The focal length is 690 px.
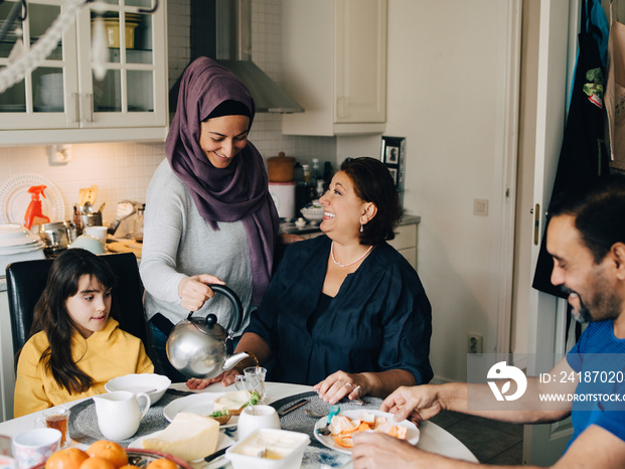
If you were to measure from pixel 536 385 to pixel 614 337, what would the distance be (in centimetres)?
32

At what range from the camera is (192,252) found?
2086 mm

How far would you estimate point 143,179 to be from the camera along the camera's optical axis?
131 inches

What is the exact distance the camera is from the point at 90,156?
10.3 feet

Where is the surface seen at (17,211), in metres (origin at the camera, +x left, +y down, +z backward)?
(1.26, -0.10, -2.95)

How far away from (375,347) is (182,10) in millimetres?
2202

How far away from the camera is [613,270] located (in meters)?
1.24

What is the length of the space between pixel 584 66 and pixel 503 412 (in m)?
1.44

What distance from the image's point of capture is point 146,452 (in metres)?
1.25

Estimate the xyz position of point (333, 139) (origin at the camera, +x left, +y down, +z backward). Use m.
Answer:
(-0.13, -0.59, -4.24)

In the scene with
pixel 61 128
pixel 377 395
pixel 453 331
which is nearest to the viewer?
pixel 377 395

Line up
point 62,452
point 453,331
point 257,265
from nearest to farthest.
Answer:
point 62,452 < point 257,265 < point 453,331

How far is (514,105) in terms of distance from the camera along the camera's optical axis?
3.37 metres

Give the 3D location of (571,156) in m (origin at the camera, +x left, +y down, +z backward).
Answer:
(-0.94, -0.28, -2.51)

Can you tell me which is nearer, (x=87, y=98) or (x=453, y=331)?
(x=87, y=98)

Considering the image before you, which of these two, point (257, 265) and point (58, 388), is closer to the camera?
point (58, 388)

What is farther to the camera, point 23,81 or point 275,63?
point 275,63

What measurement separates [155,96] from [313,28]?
112 cm

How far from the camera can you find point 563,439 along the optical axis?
276 centimetres

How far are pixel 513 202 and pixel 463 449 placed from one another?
2245 millimetres

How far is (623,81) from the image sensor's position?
2.70 metres

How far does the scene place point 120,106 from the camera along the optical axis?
2856 millimetres

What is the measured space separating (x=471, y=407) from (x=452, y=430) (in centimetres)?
168
